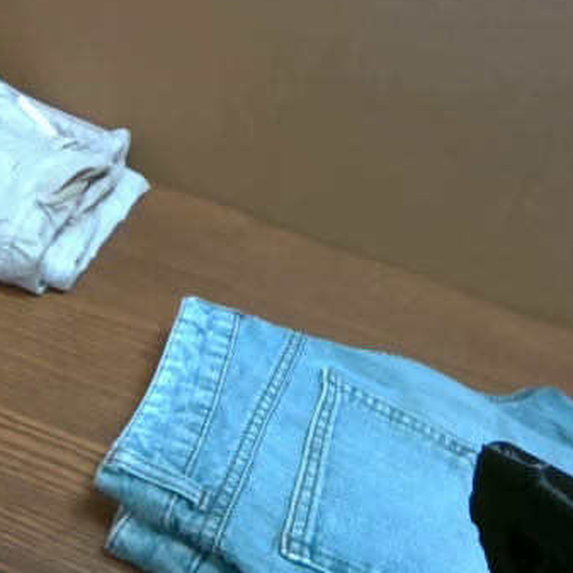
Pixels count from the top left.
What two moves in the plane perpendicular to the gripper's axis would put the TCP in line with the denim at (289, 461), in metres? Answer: Shift 0.041 m to the right and 0.150 m down.
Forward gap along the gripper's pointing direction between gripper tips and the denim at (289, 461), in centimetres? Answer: 14.9 cm in the pointing direction.
